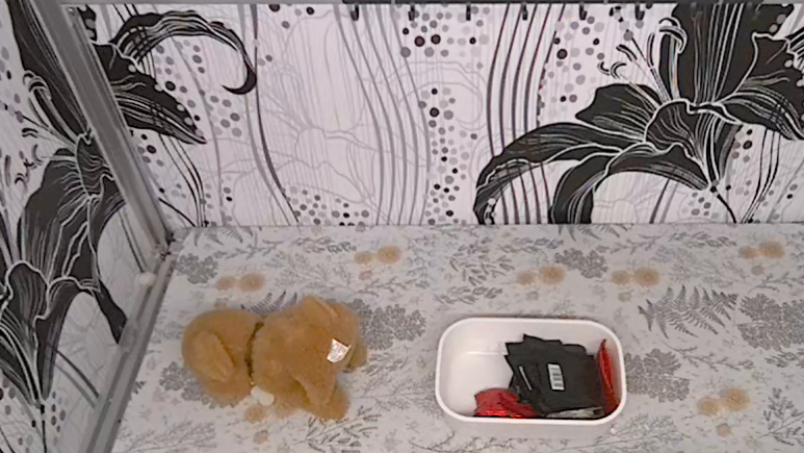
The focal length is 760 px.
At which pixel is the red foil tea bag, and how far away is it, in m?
(488, 401), 1.002 m
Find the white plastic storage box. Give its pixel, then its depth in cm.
(469, 352), 106.7 cm
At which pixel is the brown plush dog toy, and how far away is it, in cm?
(303, 356), 94.3 cm
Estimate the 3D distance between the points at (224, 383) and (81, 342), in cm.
23.7
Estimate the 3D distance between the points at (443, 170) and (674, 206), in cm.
38.3
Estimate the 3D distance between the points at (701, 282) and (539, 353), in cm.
31.1
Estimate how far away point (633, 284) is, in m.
1.17
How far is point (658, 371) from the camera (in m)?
1.07
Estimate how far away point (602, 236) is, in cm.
123.8
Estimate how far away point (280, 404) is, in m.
1.03
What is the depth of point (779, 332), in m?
1.11
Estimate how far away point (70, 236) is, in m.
1.03
